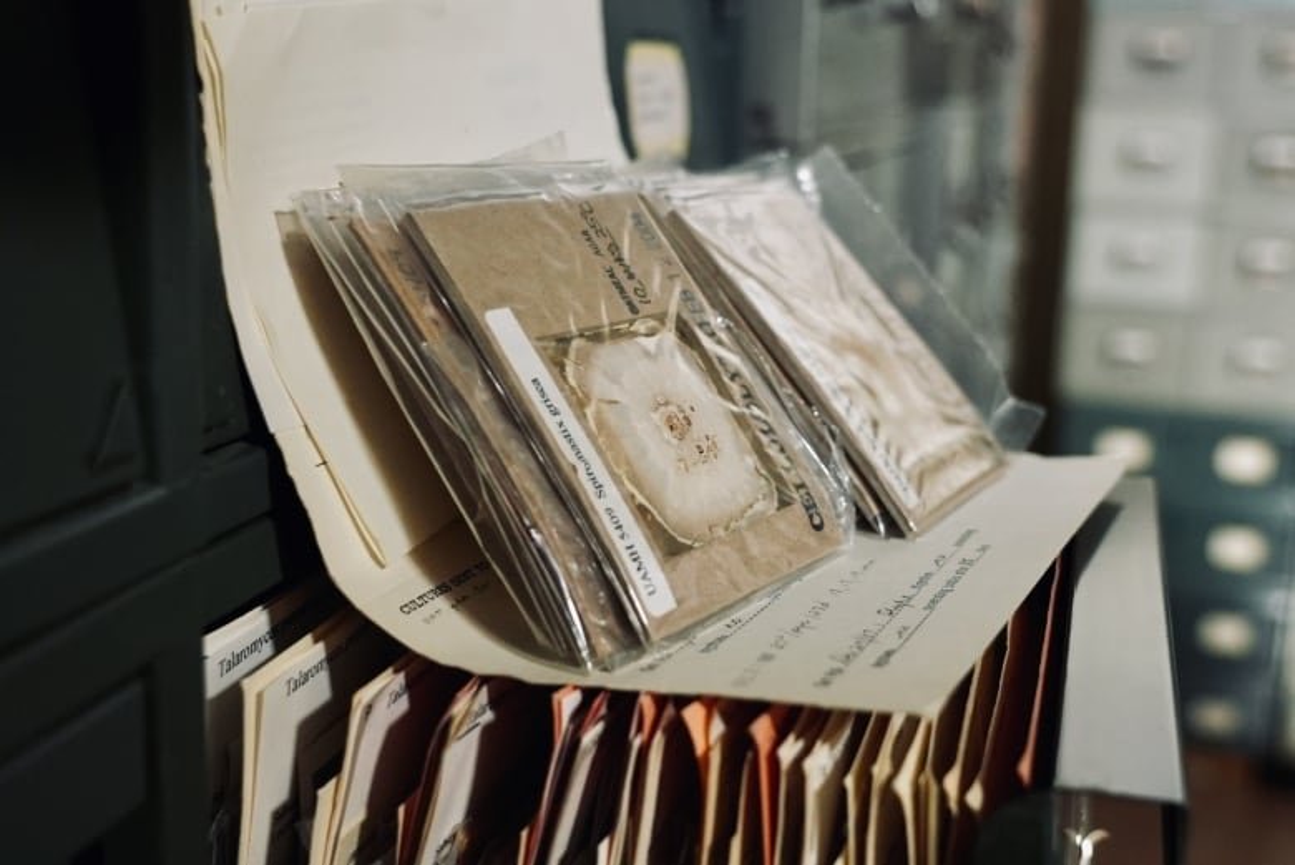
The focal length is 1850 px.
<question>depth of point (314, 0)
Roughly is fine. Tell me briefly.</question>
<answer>88 centimetres, roughly.</answer>
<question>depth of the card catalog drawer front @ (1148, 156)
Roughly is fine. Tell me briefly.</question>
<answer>206 centimetres, roughly.</answer>
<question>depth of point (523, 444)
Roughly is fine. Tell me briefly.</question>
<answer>84 centimetres, roughly.</answer>
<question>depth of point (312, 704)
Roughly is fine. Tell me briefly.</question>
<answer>85 centimetres, roughly.</answer>
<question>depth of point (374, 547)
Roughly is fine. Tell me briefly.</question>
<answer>88 centimetres, roughly.</answer>
